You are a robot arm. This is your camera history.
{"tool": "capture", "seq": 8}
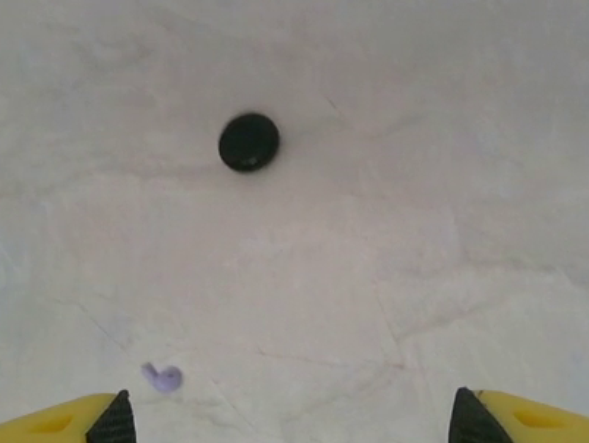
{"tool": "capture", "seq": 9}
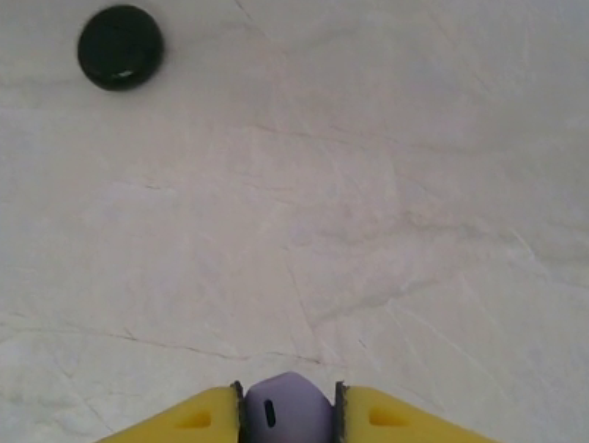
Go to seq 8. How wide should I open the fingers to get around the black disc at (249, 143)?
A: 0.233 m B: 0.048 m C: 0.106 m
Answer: B
